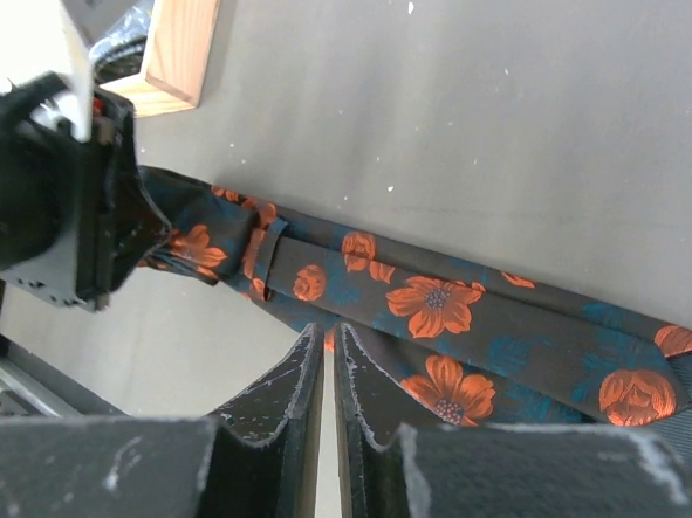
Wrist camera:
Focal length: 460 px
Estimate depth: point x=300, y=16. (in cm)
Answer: 31.9 cm
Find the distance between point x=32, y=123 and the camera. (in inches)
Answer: 6.8 in
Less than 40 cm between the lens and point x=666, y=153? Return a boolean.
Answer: True
